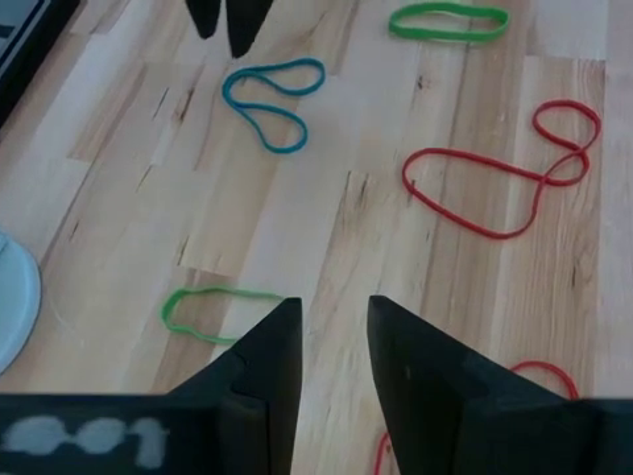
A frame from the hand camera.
what depth is the spot at (141, 238) at
Tell me briefly.
I'd estimate 0.257 m.
what depth is the spot at (322, 339) at
Tell me briefly.
I'd estimate 0.216 m.
what depth is the spot at (408, 56) at
Tell me briefly.
I'd estimate 0.283 m.
what depth is the spot at (456, 285) at
Tell me briefly.
I'd estimate 0.217 m.
